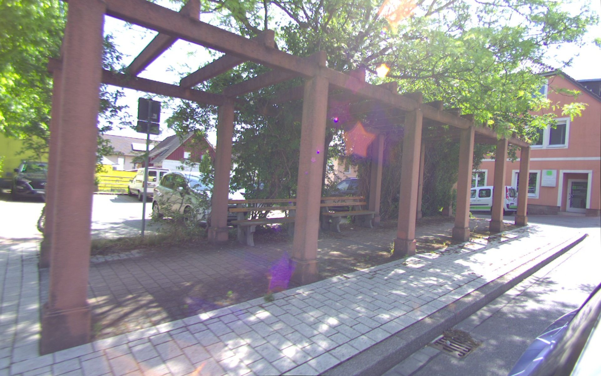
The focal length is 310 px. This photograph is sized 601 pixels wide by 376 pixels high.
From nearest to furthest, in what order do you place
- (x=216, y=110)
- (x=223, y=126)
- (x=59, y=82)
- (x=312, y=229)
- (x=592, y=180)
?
(x=59, y=82) < (x=216, y=110) < (x=223, y=126) < (x=312, y=229) < (x=592, y=180)

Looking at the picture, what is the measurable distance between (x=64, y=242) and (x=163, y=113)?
2.82 metres

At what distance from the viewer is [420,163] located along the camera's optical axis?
11.3 meters

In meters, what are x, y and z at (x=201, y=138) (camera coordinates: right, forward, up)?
(-1.76, 5.74, 0.81)

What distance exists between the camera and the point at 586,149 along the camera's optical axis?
17.4 m

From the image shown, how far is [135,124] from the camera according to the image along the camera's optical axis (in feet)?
16.4

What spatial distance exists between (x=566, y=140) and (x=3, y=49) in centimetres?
2396

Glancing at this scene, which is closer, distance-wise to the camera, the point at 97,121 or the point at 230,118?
the point at 97,121

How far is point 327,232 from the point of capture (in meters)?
7.62

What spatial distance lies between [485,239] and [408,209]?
3.19 metres

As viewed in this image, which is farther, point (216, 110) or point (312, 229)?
point (312, 229)

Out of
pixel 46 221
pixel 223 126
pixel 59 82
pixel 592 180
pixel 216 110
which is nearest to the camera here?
pixel 59 82

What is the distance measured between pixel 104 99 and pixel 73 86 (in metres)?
1.00

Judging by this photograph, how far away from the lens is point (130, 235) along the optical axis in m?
5.63

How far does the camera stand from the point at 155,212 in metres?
6.11

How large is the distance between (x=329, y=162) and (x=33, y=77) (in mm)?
7301

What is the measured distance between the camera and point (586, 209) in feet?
61.5

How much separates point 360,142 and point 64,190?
17021 millimetres

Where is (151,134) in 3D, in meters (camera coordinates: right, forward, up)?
(-2.84, 6.10, 0.94)

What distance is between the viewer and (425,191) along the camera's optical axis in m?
11.5

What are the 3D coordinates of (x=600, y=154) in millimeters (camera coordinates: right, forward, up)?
(16618, 16984, 1592)

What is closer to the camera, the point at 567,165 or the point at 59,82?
the point at 59,82

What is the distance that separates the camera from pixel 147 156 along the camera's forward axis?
19.5 ft
